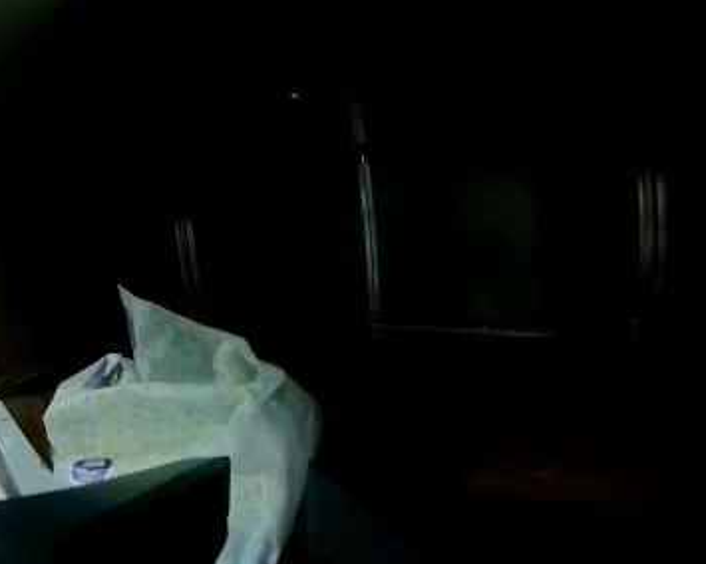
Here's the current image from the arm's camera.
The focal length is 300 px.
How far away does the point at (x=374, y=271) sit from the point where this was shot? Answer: 40.0 cm
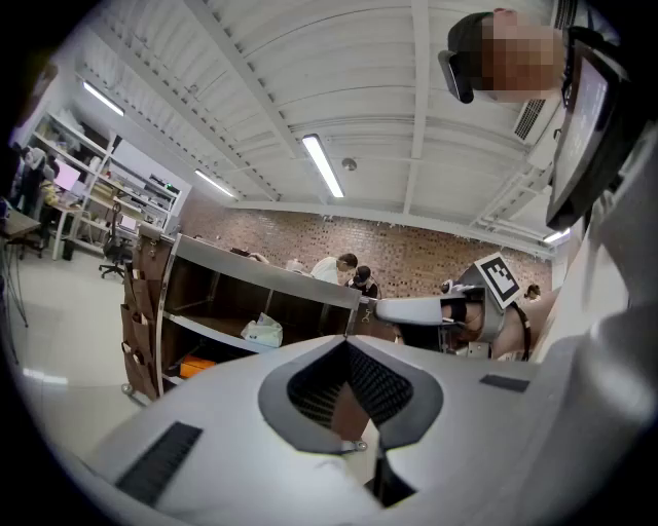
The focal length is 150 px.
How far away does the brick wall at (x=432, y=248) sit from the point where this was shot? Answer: 243.2 cm
